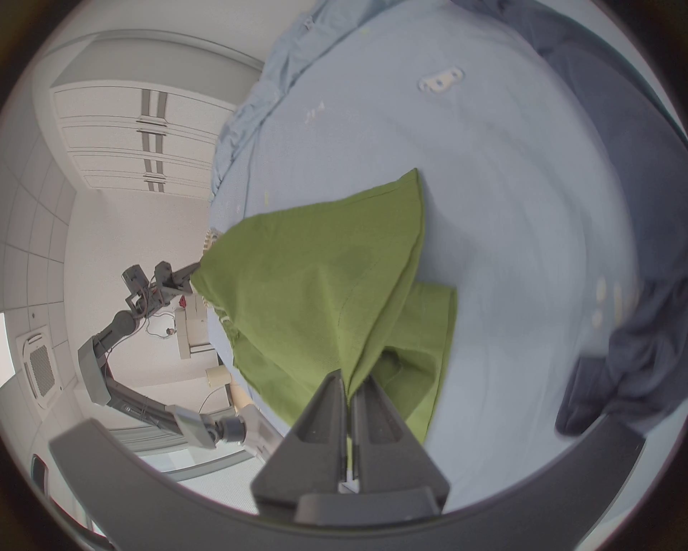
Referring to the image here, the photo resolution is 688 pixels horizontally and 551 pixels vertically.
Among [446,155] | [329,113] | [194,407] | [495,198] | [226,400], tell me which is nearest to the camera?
[495,198]

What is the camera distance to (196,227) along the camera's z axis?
201.0cm

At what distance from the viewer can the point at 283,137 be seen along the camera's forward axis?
341mm

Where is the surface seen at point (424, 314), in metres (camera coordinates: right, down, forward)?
(0.064, 0.030, 0.138)

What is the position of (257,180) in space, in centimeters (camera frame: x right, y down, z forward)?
(-22.3, -24.8, 42.5)

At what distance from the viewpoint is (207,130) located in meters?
0.911

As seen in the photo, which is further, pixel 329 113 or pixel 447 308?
pixel 329 113

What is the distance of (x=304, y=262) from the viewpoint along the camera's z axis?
217 mm

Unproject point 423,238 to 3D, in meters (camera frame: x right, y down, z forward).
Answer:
(0.063, -0.030, 0.140)

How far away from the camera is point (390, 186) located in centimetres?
16.9

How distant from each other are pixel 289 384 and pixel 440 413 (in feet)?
0.845

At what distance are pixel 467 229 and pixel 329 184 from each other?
0.182 metres

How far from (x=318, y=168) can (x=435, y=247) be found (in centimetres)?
20.8

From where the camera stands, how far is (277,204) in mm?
336

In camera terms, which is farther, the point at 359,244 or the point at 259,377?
the point at 259,377

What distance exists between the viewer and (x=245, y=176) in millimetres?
513

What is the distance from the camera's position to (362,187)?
198mm

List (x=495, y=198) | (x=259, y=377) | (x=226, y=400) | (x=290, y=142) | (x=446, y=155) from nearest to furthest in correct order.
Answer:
(x=495, y=198) < (x=446, y=155) < (x=290, y=142) < (x=259, y=377) < (x=226, y=400)

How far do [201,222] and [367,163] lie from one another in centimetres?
270.3

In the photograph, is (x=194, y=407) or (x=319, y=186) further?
(x=194, y=407)

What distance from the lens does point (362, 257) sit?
6.25 inches

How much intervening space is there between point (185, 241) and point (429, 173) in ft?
9.343

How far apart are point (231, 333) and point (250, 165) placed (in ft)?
1.602
